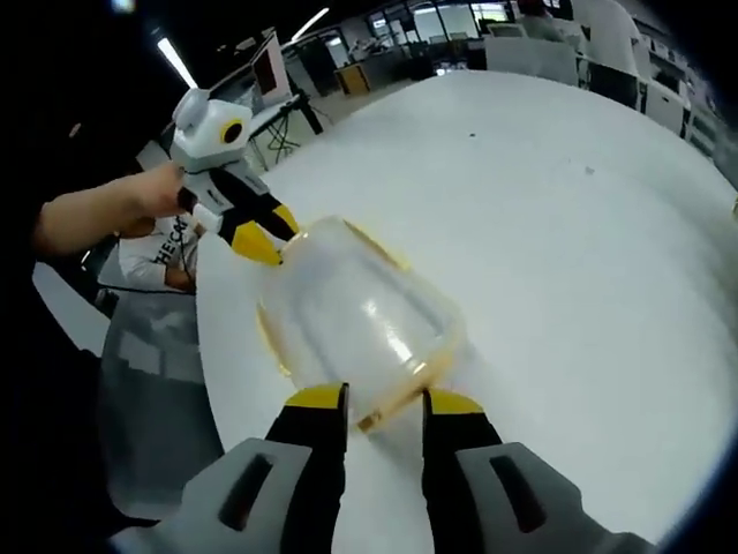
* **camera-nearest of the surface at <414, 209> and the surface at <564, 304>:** The surface at <564, 304>
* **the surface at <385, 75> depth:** 333.6 centimetres
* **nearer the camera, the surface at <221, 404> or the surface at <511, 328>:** The surface at <511, 328>
